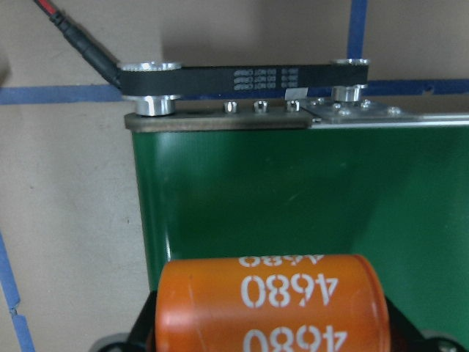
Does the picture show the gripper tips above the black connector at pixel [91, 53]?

No

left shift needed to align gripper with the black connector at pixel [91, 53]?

Yes

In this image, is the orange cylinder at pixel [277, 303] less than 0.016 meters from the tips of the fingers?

No

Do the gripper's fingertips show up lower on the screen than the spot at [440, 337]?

No

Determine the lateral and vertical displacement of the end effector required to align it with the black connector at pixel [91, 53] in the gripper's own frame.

4 inches to the left / 5 inches up

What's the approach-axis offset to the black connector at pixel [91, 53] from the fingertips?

2 inches

